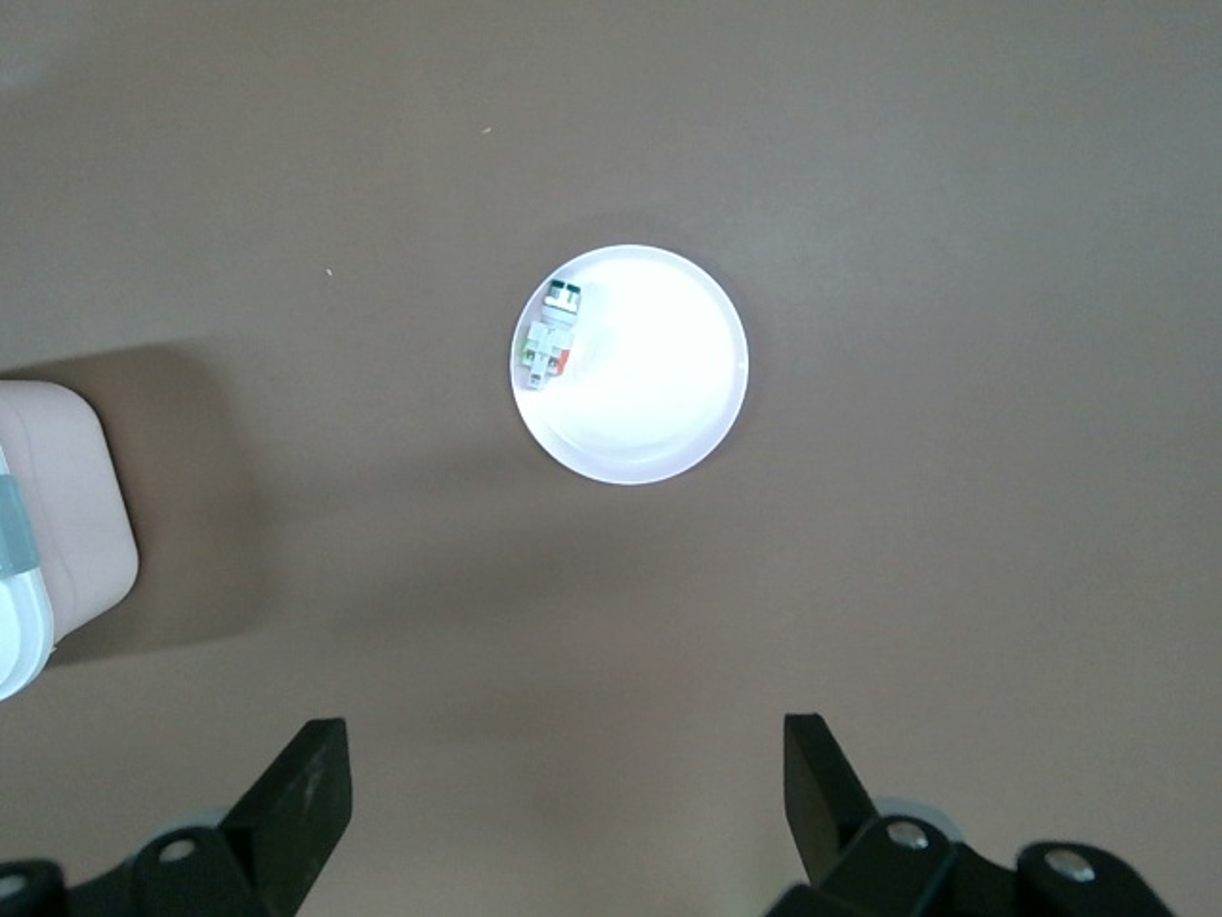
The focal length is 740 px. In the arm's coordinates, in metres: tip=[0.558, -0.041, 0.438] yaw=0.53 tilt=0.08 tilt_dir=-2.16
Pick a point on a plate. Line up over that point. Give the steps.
Plate: at (646, 392)
Where the gripper would land: (633, 454)
Error right in the image: about 0.010 m
Error up in the image: about 0.050 m
Image right, in the arm's axes = (cos(yaw), sin(yaw)) = (cos(0.53), sin(0.53)) = (0.863, 0.506)
Image up, in the arm's axes = (-sin(yaw), cos(yaw)) = (-0.506, 0.863)
Move = error right * image right + error up * image up = 0.010 * (0.863, 0.506) + 0.050 * (-0.506, 0.863) = (-0.017, 0.048) m
Goal = tip + move = (0.558, -0.041) + (-0.017, 0.048) = (0.541, 0.007) m
Distance to move = sqrt((-0.017)^2 + 0.048^2) = 0.051 m
Lined up before the move (within 0.02 m)? 0.051 >= 0.02, so no
